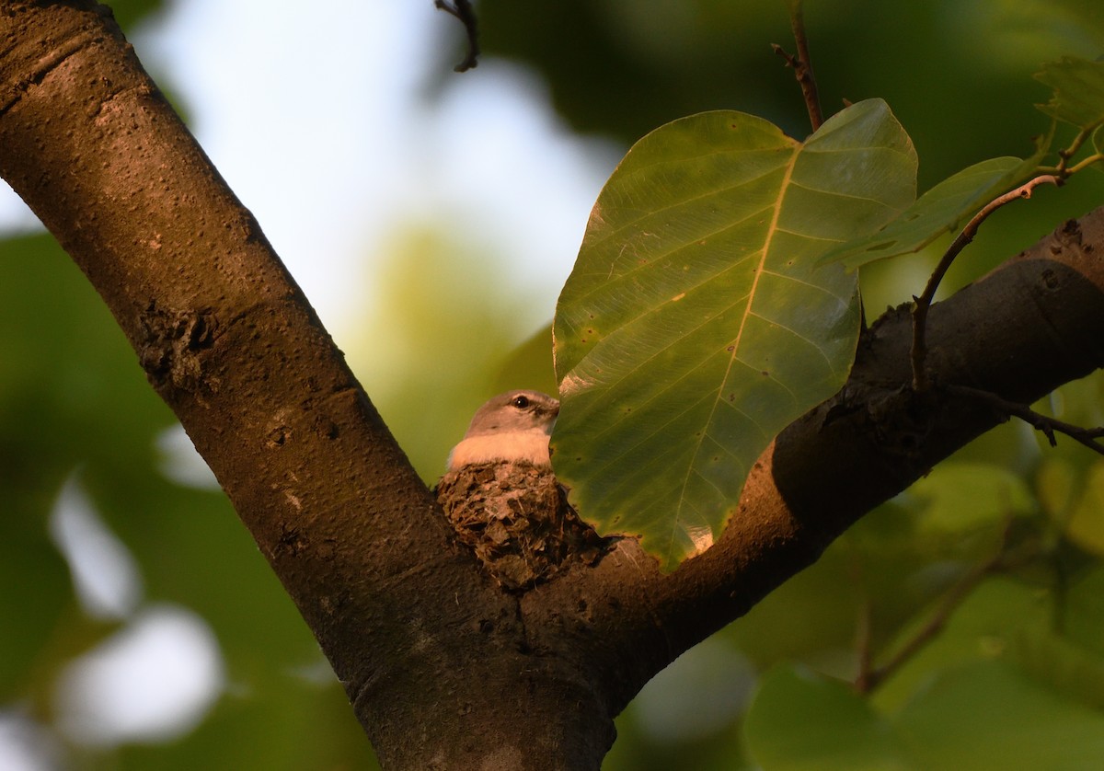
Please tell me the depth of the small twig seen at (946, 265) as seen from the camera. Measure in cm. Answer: 41.9 cm.
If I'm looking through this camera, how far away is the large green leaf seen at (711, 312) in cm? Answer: 44.5 cm.
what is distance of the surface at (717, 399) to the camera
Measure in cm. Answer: 43.5 cm.
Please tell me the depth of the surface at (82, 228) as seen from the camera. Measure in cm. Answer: 49.0 cm.
